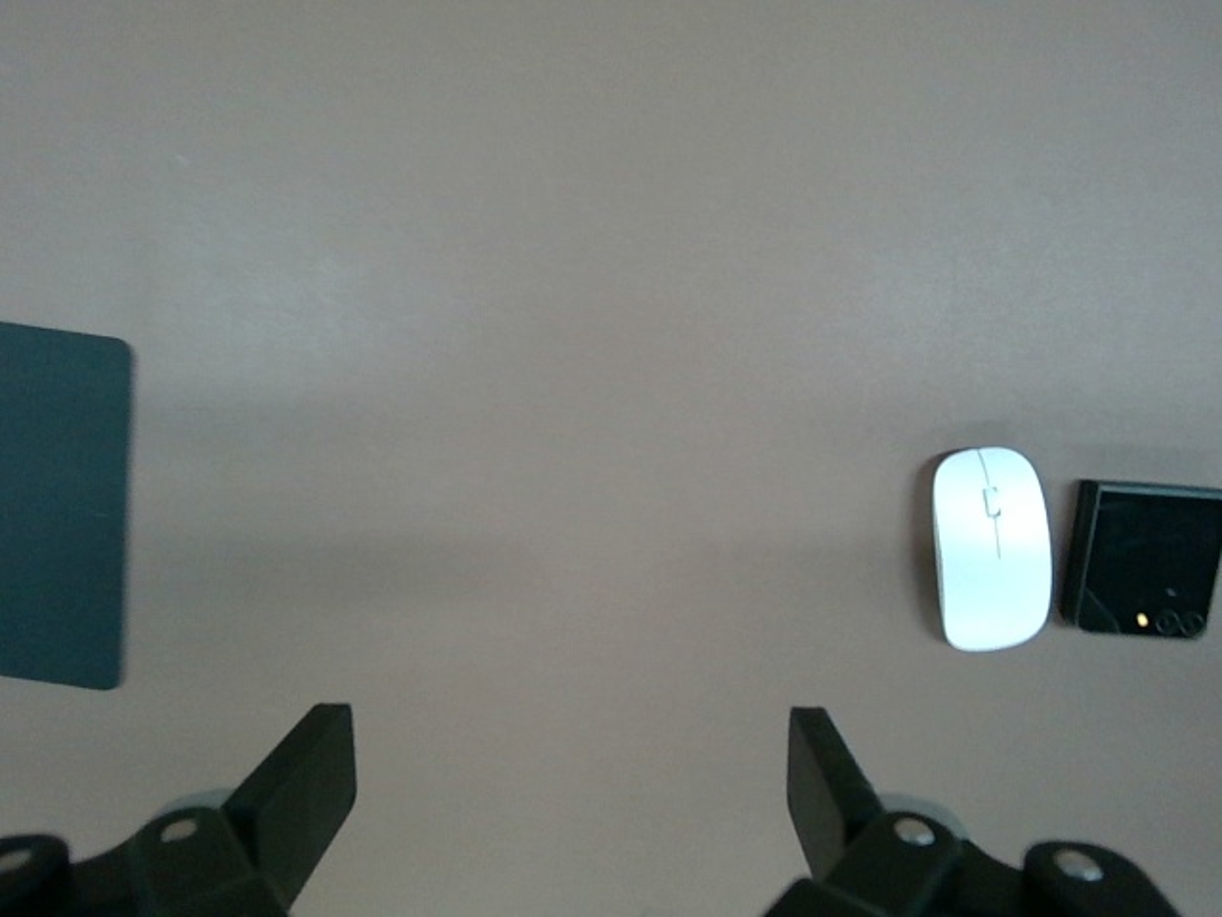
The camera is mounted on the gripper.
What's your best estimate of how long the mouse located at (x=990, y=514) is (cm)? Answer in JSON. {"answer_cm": 10.7}
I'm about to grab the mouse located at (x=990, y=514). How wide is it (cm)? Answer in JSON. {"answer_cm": 5.7}
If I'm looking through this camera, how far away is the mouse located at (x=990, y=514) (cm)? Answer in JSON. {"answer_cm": 37.9}
